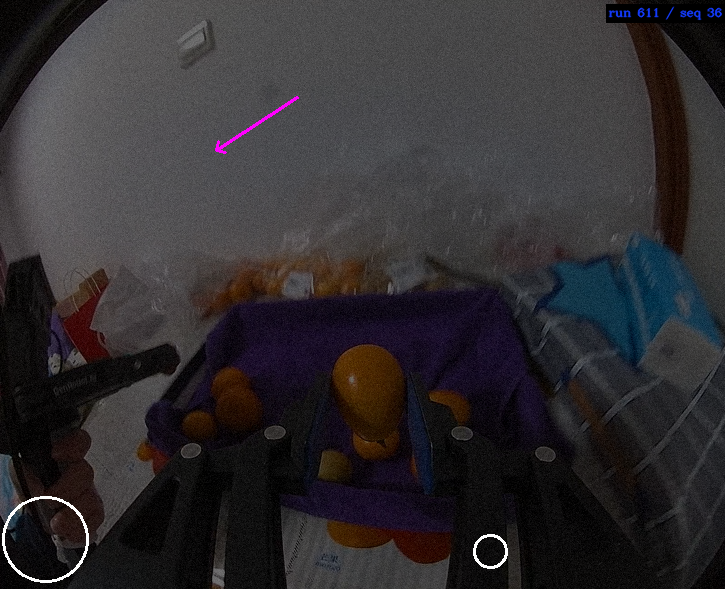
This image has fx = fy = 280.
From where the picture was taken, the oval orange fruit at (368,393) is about 103 mm away.
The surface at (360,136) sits 374 mm from the camera.
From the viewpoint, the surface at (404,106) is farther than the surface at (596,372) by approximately 205 mm.
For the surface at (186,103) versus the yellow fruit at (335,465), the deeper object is the surface at (186,103).
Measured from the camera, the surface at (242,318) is 347 mm away.
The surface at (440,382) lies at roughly 216 mm from the camera.
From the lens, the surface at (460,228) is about 357 mm away.
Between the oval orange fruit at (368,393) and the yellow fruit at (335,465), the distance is 89 mm.
